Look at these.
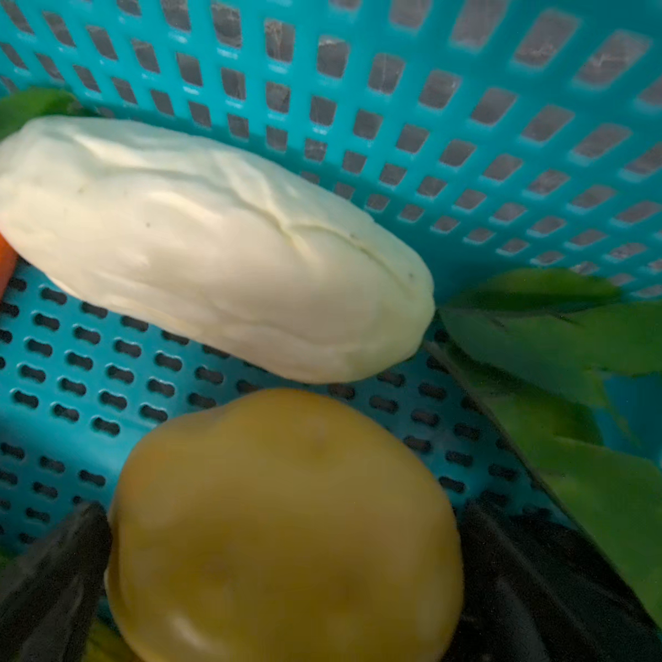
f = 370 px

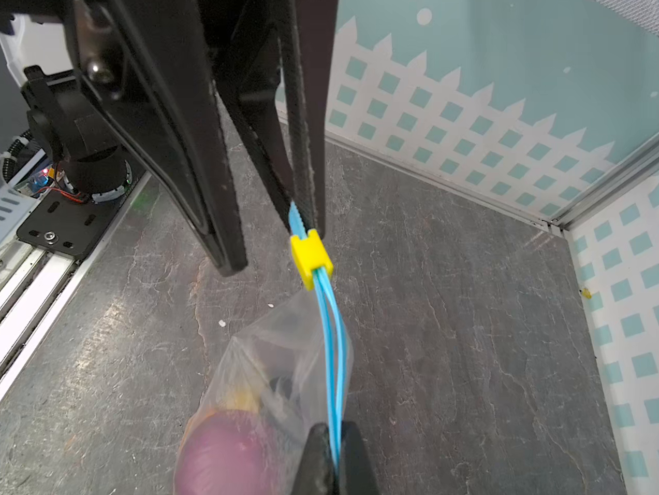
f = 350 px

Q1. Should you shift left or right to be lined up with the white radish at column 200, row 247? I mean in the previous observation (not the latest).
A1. left

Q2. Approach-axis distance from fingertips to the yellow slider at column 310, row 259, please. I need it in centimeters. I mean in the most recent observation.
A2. 3.4 cm

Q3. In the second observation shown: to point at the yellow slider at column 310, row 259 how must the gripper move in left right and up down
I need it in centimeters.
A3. 0.6 cm left / 3.6 cm up

